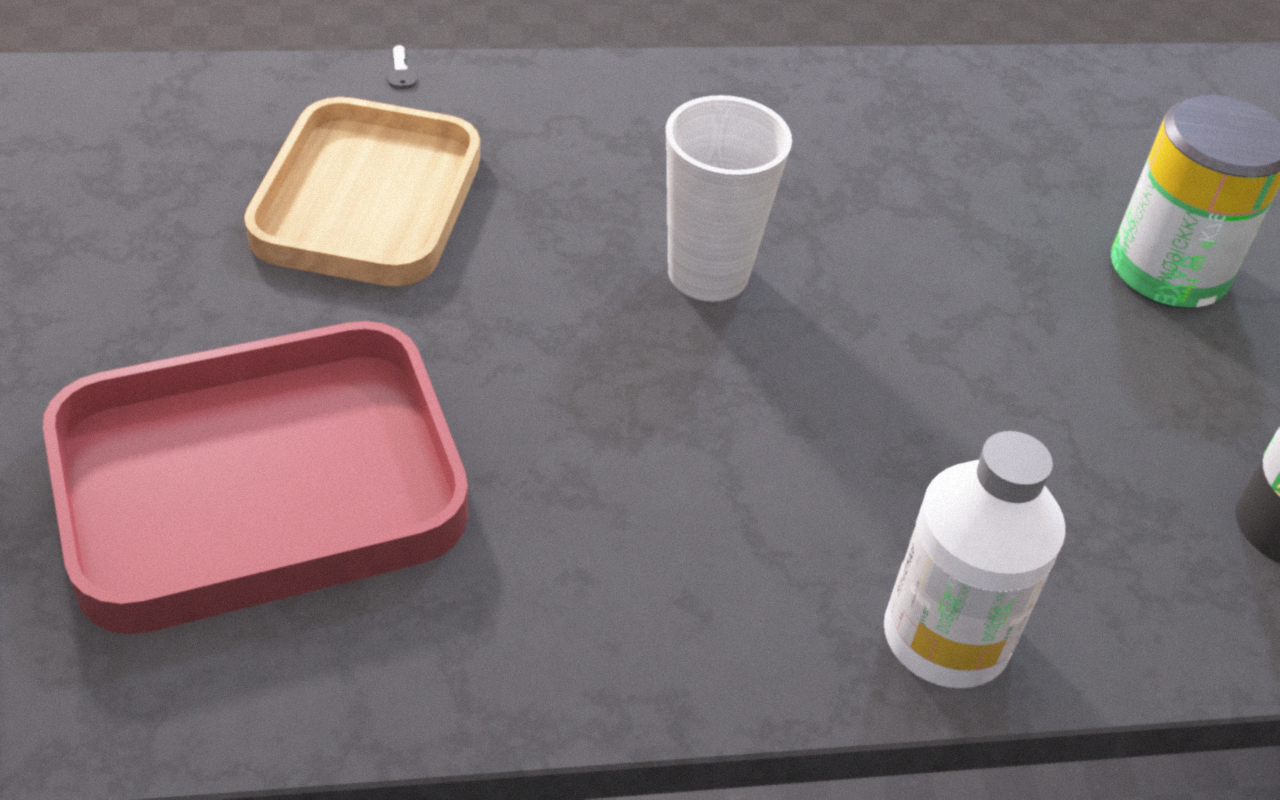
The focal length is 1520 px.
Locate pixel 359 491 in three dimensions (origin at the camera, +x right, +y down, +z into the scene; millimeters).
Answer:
(-144, 47, 782)

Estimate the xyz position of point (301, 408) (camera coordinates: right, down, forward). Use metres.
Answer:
(-0.182, 0.005, 0.818)

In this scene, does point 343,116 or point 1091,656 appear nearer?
point 1091,656

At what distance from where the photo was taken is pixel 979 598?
0.68 m

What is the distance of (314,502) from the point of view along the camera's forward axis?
0.78 metres

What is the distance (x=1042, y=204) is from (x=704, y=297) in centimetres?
24.9

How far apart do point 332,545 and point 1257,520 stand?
1.560ft

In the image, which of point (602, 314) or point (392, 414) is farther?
point (602, 314)

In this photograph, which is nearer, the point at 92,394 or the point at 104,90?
the point at 92,394

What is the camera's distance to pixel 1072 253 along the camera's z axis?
958 millimetres

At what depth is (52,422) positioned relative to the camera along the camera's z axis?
2.524 ft

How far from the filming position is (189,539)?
754 millimetres

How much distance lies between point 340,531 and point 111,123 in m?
0.37

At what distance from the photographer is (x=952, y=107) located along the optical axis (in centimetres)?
105.4

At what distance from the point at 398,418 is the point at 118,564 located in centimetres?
16.2

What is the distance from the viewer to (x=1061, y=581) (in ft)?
2.56

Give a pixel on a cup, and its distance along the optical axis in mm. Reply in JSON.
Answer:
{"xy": [720, 199], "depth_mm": 835}

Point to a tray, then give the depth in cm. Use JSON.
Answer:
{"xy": [250, 475], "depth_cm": 78.4}

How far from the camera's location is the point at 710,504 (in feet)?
2.62
